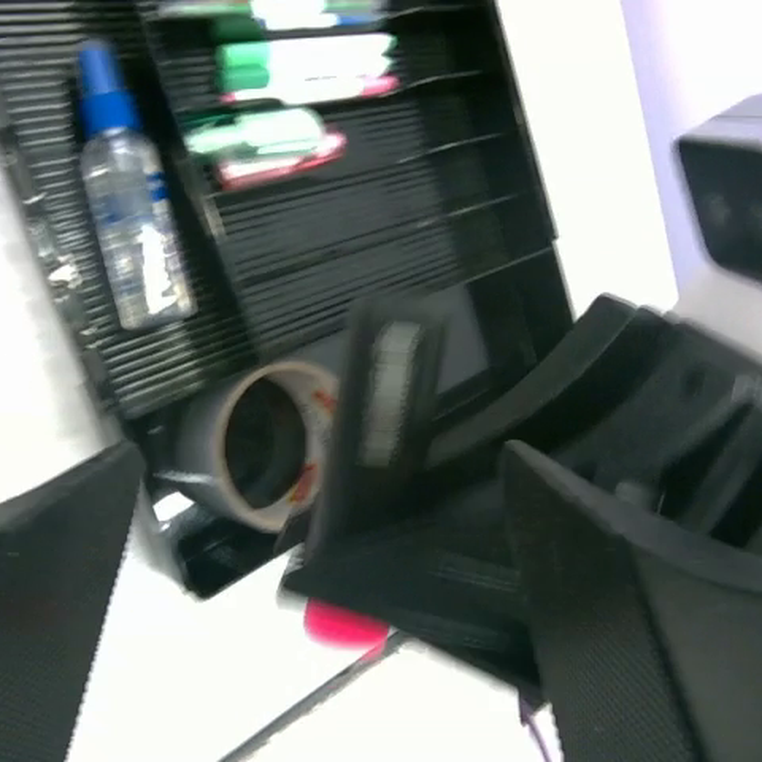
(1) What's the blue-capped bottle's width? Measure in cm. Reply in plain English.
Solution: Probably around 3.6 cm.
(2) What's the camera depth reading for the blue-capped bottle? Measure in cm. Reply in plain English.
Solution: Close to 28.2 cm.
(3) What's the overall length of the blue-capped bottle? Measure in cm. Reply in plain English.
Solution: Roughly 13.3 cm.
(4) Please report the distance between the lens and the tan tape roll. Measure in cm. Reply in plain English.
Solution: About 34.8 cm from the camera.
